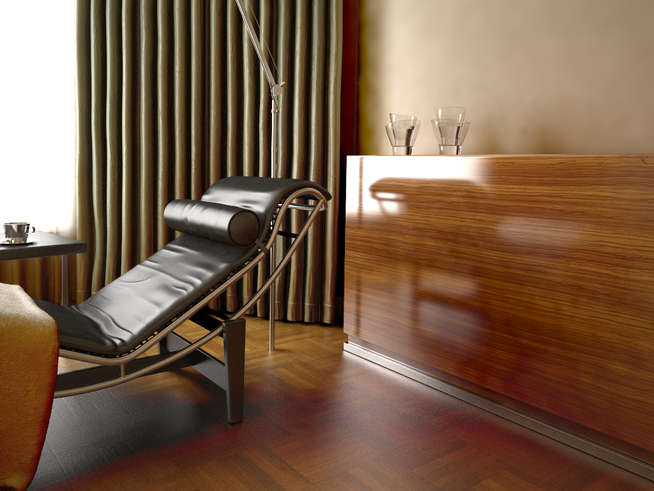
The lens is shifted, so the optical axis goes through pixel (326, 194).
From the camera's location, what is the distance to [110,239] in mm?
3128

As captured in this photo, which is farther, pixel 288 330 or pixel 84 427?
pixel 288 330

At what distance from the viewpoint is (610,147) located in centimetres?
205

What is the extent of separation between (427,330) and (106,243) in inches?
77.1

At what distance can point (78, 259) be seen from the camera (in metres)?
3.21

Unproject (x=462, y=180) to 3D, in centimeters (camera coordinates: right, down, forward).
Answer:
(49, -5, 204)

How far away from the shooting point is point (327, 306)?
2.97 meters

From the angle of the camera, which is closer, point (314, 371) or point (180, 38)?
point (314, 371)

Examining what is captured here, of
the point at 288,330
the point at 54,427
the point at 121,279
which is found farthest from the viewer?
the point at 288,330

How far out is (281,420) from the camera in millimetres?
1876

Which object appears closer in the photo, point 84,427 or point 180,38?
point 84,427

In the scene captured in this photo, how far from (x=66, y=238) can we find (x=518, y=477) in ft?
6.45

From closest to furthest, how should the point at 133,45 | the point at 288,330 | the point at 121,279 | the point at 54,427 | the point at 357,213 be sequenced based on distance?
1. the point at 54,427
2. the point at 121,279
3. the point at 357,213
4. the point at 288,330
5. the point at 133,45

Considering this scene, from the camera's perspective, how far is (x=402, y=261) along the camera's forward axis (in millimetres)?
2284

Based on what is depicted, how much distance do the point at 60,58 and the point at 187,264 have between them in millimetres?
1842

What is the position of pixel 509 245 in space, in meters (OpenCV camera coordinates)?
(0.61, 0.17, 1.88)

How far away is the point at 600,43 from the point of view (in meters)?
2.07

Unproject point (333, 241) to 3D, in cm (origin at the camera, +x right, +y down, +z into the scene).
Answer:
(4, 25, 296)

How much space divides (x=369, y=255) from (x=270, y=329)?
0.58 meters

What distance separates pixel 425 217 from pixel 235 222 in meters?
0.75

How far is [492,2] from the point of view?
8.00ft

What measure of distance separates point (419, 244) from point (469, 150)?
60 centimetres

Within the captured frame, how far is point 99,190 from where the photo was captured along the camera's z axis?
3.16m
